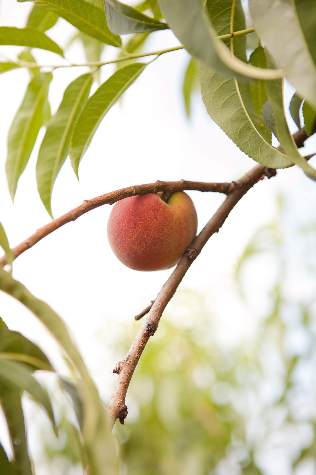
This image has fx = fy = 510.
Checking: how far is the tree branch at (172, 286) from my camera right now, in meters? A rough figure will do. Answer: That's 0.32 meters.
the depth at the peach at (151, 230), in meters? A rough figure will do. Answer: The peach at (151, 230) sits about 0.35 meters away.
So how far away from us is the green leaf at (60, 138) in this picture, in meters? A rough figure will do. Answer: Somewhere near 0.40 meters.
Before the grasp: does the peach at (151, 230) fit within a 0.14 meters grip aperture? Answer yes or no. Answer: Yes
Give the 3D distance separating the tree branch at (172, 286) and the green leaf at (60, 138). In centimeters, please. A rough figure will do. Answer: Looks like 16 centimeters.
